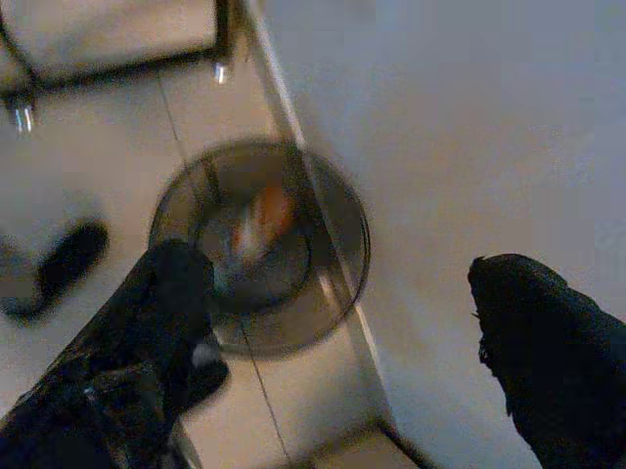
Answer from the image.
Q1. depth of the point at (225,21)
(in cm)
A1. About 62.4 centimetres.

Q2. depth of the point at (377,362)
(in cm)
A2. About 63.3 centimetres.

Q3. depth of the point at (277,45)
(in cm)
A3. About 57.0 centimetres.

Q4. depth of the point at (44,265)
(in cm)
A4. About 60.9 centimetres.

